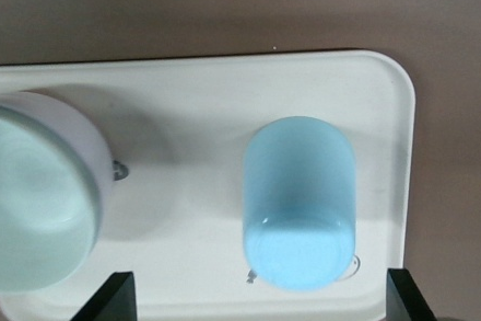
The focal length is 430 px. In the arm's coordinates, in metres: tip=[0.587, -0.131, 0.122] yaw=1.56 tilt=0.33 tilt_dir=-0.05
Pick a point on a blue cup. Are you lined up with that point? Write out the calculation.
Blue cup: at (300, 214)
Where the gripper would land: (270, 201)
Error right in the image ≈ 0.015 m
Error up in the image ≈ -0.001 m
Image right, in the arm's axes = (cos(yaw), sin(yaw)) = (cos(1.56), sin(1.56)) = (0.011, 1.000)
Image up, in the arm's axes = (-sin(yaw), cos(yaw)) = (-1.000, 0.011)
Move = error right × image right + error up × image up = 0.015 × (0.011, 1.000) + (-0.001) × (-1.000, 0.011) = (0.001, 0.015) m
Goal = tip + move = (0.587, -0.131) + (0.001, 0.015) = (0.588, -0.116) m
Length of the move = √(0.001² + 0.015²) = 0.015 m
Lined up (within 0.02 m)? 0.015 < 0.02, so yes
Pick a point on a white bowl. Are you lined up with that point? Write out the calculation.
White bowl: at (25, 173)
Where the gripper would land: (270, 201)
Error right in the image ≈ -0.163 m
Error up in the image ≈ -0.019 m, after correcting for the viewing angle (in raw pixels, the point is above the landing spot)
Image right, in the arm's axes = (cos(yaw), sin(yaw)) = (cos(1.56), sin(1.56)) = (0.011, 1.000)
Image up, in the arm's axes = (-sin(yaw), cos(yaw)) = (-1.000, 0.011)
Move = error right × image right + error up × image up = -0.163 × (0.011, 1.000) + (-0.019) × (-1.000, 0.011) = (0.017, -0.163) m
Goal = tip + move = (0.587, -0.131) + (0.017, -0.163) = (0.604, -0.294) m
Length of the move = √(0.017² + (-0.163)²) = 0.164 m
Lined up (within 0.02 m)? 0.164 ≥ 0.02, so no
